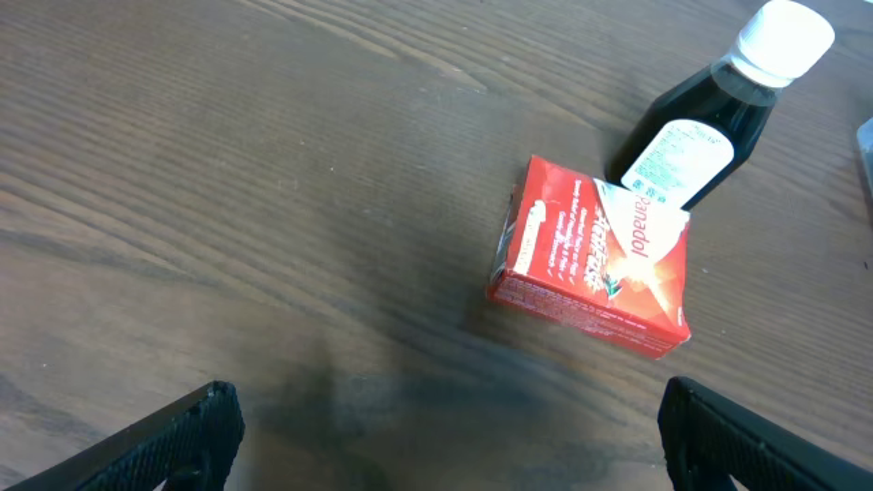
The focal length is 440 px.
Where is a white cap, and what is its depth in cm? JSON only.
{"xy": [783, 41], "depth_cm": 17.3}
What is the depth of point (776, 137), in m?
0.32
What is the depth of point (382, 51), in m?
0.29
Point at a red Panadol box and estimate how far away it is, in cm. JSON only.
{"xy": [589, 265], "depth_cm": 19.5}
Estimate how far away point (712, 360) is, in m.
0.22
